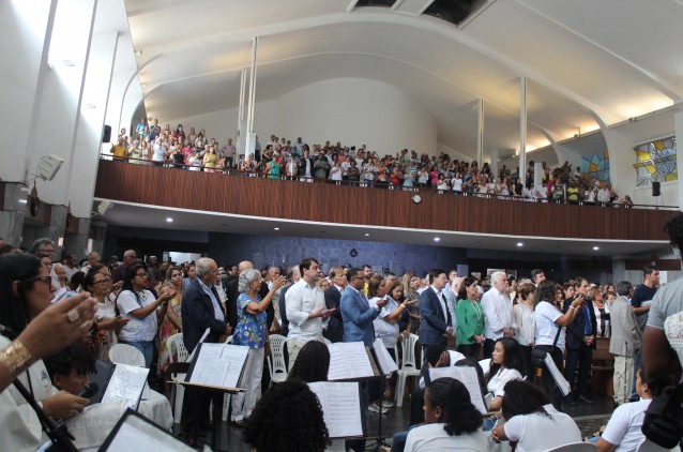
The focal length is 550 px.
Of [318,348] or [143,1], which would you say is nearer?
[318,348]

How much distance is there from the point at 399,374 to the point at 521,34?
43.5 ft

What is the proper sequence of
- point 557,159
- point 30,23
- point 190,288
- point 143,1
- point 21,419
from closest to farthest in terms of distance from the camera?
1. point 21,419
2. point 190,288
3. point 30,23
4. point 143,1
5. point 557,159

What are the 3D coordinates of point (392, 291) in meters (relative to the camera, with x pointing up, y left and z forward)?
(-0.87, -0.67, 7.30)

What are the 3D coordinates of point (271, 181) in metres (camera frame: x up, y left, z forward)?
(1.17, 1.84, 14.52)

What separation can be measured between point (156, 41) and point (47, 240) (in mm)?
10266

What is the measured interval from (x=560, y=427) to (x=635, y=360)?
455cm

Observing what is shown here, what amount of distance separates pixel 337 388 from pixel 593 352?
6552 millimetres

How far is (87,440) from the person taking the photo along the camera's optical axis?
226 centimetres

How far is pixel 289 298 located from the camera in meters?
5.79

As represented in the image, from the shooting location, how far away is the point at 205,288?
5.21 meters

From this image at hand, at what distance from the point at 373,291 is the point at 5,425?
6.02 m

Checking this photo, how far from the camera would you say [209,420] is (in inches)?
218

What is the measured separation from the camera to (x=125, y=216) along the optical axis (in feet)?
51.2

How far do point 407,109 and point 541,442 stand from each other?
2038cm

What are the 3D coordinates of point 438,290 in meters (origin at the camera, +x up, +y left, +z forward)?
(-0.81, -1.21, 6.93)

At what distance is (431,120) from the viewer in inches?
927

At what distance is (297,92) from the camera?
22.1m

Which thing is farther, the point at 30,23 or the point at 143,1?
the point at 143,1

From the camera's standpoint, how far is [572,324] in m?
7.42

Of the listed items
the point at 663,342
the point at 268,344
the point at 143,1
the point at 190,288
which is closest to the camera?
the point at 663,342

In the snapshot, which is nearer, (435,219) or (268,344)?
(268,344)

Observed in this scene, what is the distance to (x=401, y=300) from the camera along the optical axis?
320 inches
